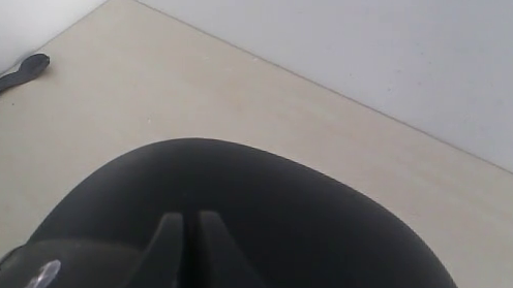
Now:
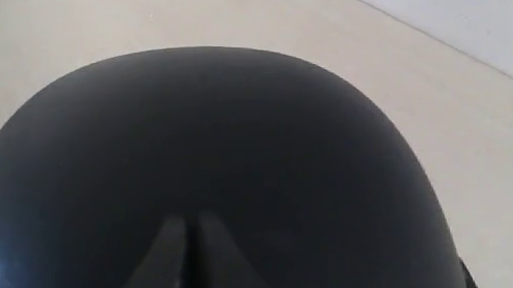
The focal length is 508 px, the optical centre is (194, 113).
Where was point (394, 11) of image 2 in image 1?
[385, 110]
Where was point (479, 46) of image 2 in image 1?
[473, 142]
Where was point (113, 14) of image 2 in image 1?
[111, 121]
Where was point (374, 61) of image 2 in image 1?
[371, 159]
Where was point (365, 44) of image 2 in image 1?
[360, 143]
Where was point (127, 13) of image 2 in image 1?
[125, 120]
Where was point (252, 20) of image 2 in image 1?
[247, 122]
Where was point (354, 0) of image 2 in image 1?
[345, 100]
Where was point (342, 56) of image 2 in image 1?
[338, 155]
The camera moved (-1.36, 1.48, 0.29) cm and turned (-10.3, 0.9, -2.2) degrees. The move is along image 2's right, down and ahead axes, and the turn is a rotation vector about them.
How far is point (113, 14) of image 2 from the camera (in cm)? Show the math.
Match in image 1: (111, 121)
Lens distortion: small
Corrected for the turn = (111, 121) rotated by (10.3, -0.9, 2.2) degrees = (103, 25)
Shift in y = 25 - 14 = 11 px
Pixels from centre = 25 - 113 = -88 px
Depth = (focal length * move down - pixels from centre * move ahead) / shift = (508 * 1.48 - (-88) * 0.29) / 11 = (751.84 - (-25.52)) / 11 = 777.36 / 11 = 70.7 cm
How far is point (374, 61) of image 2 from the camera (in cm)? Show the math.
Match in image 1: (371, 159)
Lens distortion: small
Corrected for the turn = (371, 159) rotated by (10.3, -0.9, 2.2) degrees = (362, 74)
Shift in y = 74 - 61 = 13 px
Pixels from centre = 74 - 113 = -39 px
Depth = (focal length * move down - pixels from centre * move ahead) / shift = (508 * 1.48 - (-39) * 0.29) / 13 = (751.84 - (-11.31)) / 13 = 763.15 / 13 = 58.7 cm
